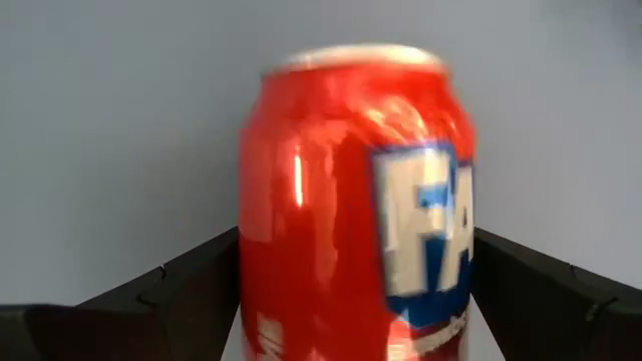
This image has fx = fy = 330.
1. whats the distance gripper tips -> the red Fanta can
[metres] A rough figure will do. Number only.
0.04
